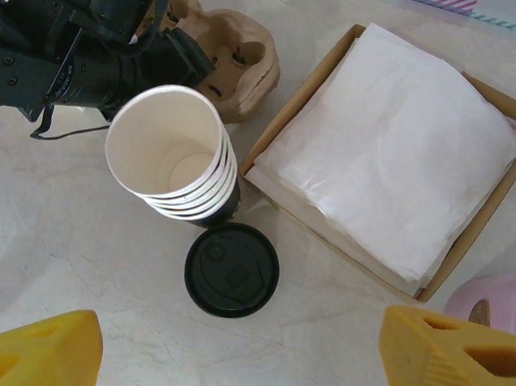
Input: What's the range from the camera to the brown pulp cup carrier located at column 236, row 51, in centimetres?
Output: 43.3 centimetres.
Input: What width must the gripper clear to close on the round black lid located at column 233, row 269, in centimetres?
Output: 8.8 centimetres.
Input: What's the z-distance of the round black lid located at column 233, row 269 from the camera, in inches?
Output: 14.0 inches.
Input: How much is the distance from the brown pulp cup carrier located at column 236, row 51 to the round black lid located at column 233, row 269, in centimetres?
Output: 23.7 centimetres.
